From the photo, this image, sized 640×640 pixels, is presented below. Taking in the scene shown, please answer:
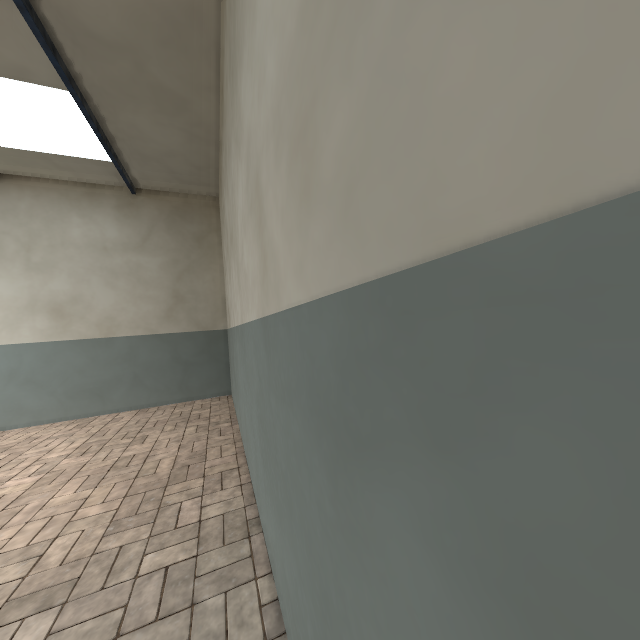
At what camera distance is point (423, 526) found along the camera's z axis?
197mm

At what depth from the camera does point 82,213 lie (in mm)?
3201

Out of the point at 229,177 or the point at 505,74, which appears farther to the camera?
the point at 229,177

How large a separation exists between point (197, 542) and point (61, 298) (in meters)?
3.446

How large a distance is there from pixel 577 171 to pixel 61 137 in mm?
3913

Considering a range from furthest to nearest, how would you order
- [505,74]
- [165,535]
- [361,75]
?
[165,535] → [361,75] → [505,74]

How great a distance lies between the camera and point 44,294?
9.958 ft

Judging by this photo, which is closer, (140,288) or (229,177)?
(229,177)

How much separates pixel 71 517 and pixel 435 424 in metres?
2.060

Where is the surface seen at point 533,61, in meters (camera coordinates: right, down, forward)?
(0.097, -0.117, 0.117)

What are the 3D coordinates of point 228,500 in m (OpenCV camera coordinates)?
(-0.496, 0.978, 1.401)

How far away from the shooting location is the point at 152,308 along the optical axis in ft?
11.254

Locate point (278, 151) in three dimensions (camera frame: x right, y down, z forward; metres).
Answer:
(-0.086, -0.351, 0.538)

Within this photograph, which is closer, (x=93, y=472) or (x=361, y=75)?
(x=361, y=75)

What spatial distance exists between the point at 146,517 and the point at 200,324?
2629 millimetres

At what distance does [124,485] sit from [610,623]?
221.9 centimetres

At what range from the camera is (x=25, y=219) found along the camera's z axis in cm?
300.3

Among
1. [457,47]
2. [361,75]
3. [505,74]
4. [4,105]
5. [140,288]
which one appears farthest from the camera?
[140,288]

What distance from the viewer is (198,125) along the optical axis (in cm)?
247.3

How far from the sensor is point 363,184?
252mm

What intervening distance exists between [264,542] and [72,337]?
347.8 cm

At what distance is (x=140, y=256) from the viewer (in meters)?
3.406

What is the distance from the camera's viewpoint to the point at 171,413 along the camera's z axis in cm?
304.6
